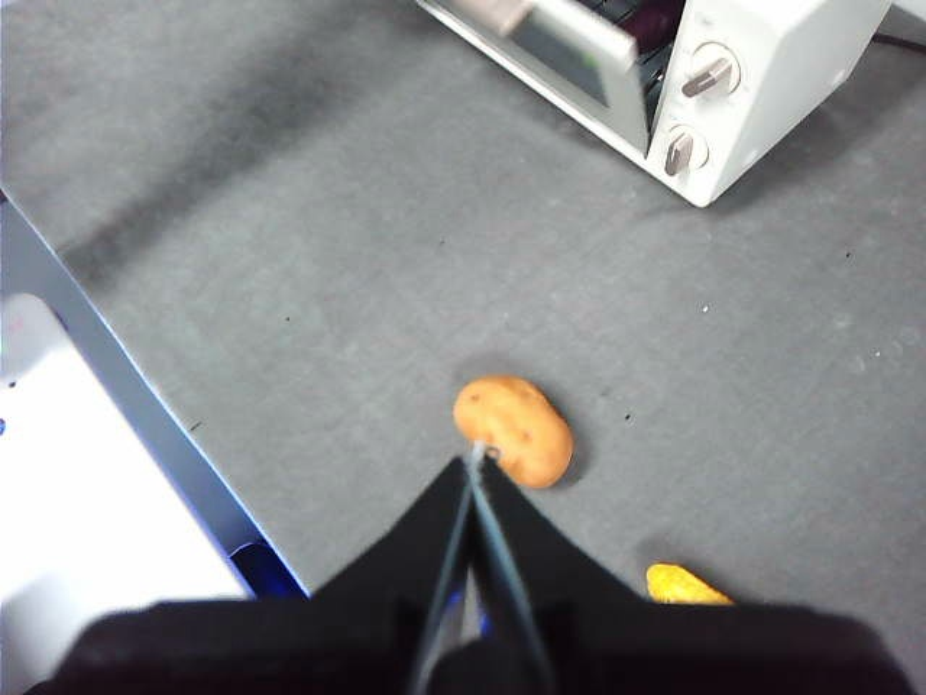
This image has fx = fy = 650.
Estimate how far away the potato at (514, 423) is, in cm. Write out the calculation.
True span: about 9.0 cm
Endpoints: (469, 384), (567, 470)
Apparent span = sqrt((567 - 469)^2 + (470 - 384)^2) = 130 px
Depth = focal length * true span / apparent span = 650 * 9.0 / 130 = 45.0 cm
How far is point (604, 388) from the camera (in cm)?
50.4
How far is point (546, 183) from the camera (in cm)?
58.6
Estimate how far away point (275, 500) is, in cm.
47.3
